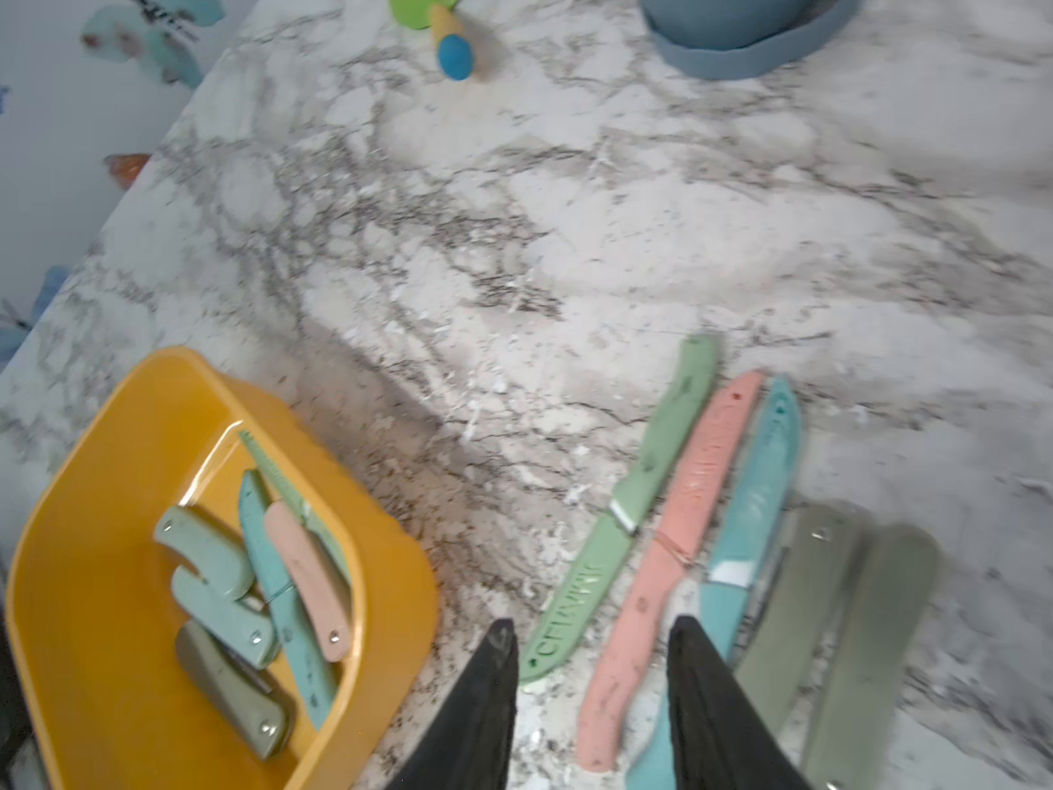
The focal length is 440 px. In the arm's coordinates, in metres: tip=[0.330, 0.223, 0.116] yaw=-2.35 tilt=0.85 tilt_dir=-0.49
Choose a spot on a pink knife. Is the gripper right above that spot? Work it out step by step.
Pink knife: pixel (720, 429)
Going straight down, the gripper lands at: (656, 604)
Offset right in the picture ≈ 0.032 m
Offset up in the picture ≈ 0.070 m
Picture right, in the arm's axes = (cos(yaw), sin(yaw)) = (cos(-2.35), sin(-2.35)) = (-0.703, -0.711)
Picture up, in the arm's axes = (-sin(yaw), cos(yaw)) = (0.711, -0.703)
Move = offset right × picture right + offset up × picture up = 0.032 × (-0.703, -0.711) + 0.070 × (0.711, -0.703) = (0.027, -0.072) m
Target = tip + move = (0.330, 0.223) + (0.027, -0.072) = (0.357, 0.151) m
Length of the move = √(0.027² + (-0.072)²) = 0.077 m
Lined up (within 0.02 m)? 0.077 ≥ 0.02, so no
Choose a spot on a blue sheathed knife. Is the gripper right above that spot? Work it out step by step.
Blue sheathed knife: pixel (751, 522)
Going straight down, the gripper lands at: (656, 604)
Offset right in the picture ≈ 0.042 m
Offset up in the picture ≈ 0.032 m
Picture right, in the arm's axes = (cos(yaw), sin(yaw)) = (cos(-2.35), sin(-2.35)) = (-0.703, -0.711)
Picture up, in the arm's axes = (-sin(yaw), cos(yaw)) = (0.711, -0.703)
Move = offset right × picture right + offset up × picture up = 0.042 × (-0.703, -0.711) + 0.032 × (0.711, -0.703) = (-0.007, -0.052) m
Target = tip + move = (0.330, 0.223) + (-0.007, -0.052) = (0.323, 0.171) m
Length of the move = √((-0.007)² + (-0.052)²) = 0.052 m
Lined up (within 0.02 m)? 0.052 ≥ 0.02, so no
